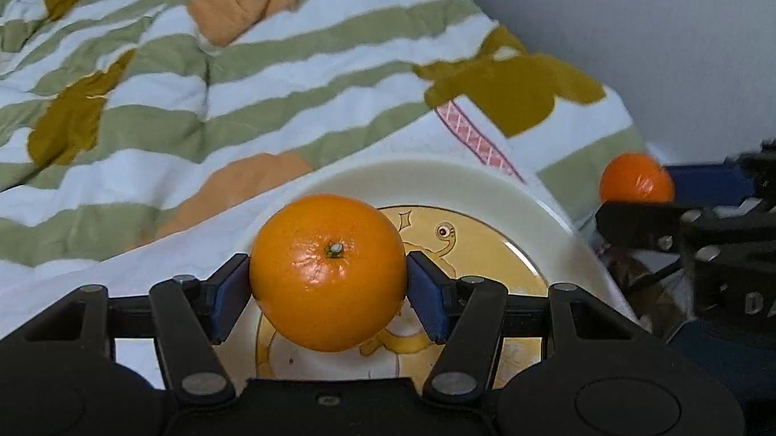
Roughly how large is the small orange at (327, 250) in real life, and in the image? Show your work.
Physical span ≈ 5.4 cm
Edge pixels: (327, 194), (327, 351)
Apparent span = 351 − 194 = 157 px
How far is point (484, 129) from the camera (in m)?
0.290
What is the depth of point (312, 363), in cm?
19.3
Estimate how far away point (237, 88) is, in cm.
60.2
